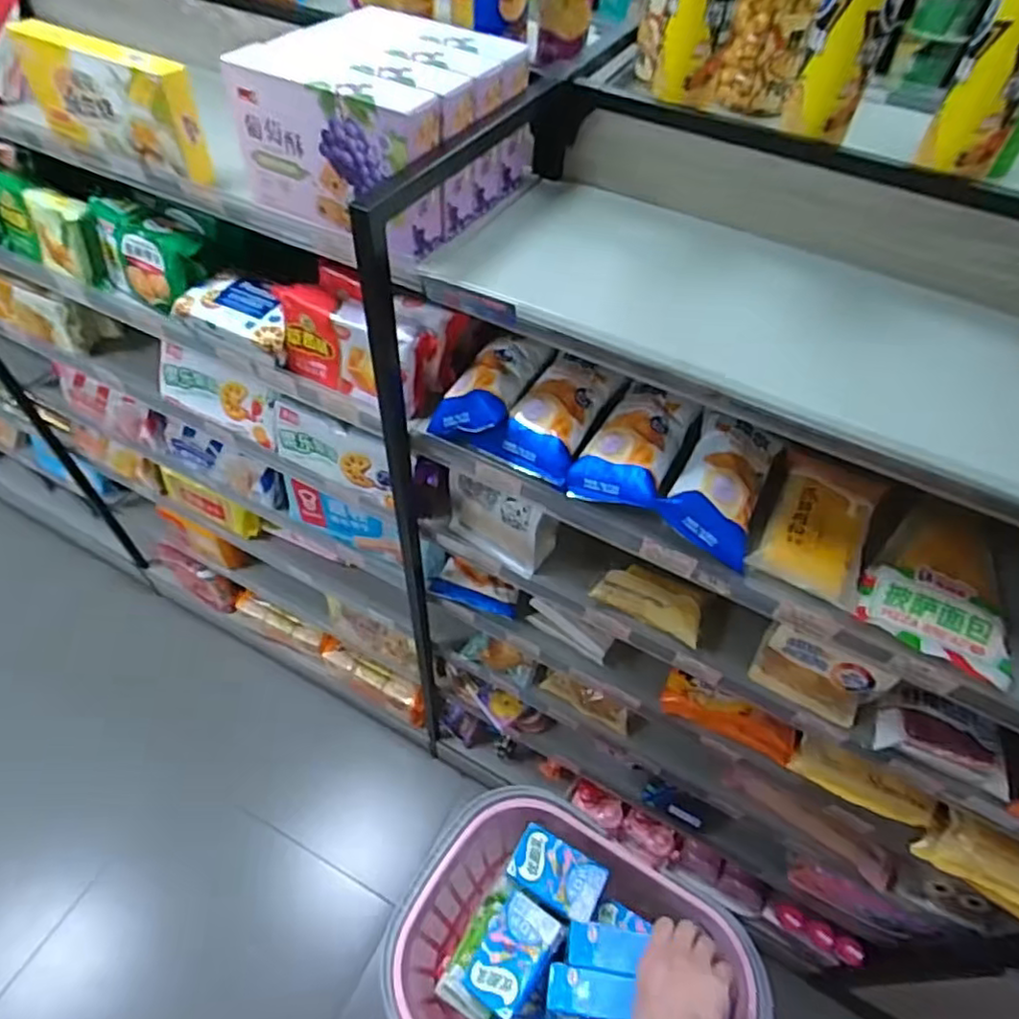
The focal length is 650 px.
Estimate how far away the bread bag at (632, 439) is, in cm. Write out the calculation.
Endpoints: (658, 389), (603, 504)
Actual size ≈ 13.5 cm
Size in the image = √((658 - 603)² + (504 - 389)²) = 127 px
Distance from the camera = focal length × actual size / size in the image = 650 × 13.5 / 127 = 69.1 cm
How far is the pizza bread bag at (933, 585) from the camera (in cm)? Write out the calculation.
Endpoints: (858, 584), (1012, 666)
Actual size ≈ 17.4 cm
Size in the image = √((1012 - 858)² + (666 - 584)²) = 174 px
Distance from the camera = focal length × actual size / size in the image = 650 × 17.4 / 174 = 65.0 cm
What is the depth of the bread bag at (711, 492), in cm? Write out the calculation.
Endpoints: (756, 428), (696, 547)
Actual size ≈ 13.6 cm
Size in the image = √((756 - 696)² + (547 - 428)²) = 133 px
Distance from the camera = focal length × actual size / size in the image = 650 × 13.6 / 133 = 66.5 cm
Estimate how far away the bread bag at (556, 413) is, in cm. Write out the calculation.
Endpoints: (589, 363), (525, 474)
Actual size ≈ 14.0 cm
Size in the image = √((589 - 525)² + (474 - 363)²) = 128 px
Distance from the camera = focal length × actual size / size in the image = 650 × 14.0 / 128 = 71.1 cm
